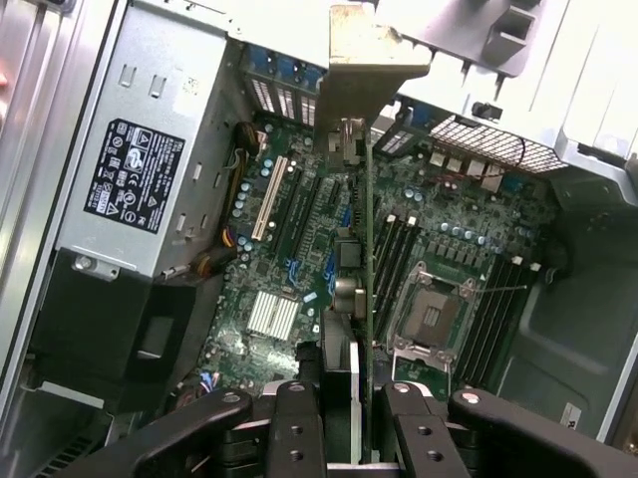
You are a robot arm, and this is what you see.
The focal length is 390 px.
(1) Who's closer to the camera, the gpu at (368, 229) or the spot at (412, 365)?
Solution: the gpu at (368, 229)
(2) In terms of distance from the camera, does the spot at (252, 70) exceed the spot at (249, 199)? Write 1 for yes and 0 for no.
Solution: 0
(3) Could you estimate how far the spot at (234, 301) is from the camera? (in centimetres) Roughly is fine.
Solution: about 40 centimeters
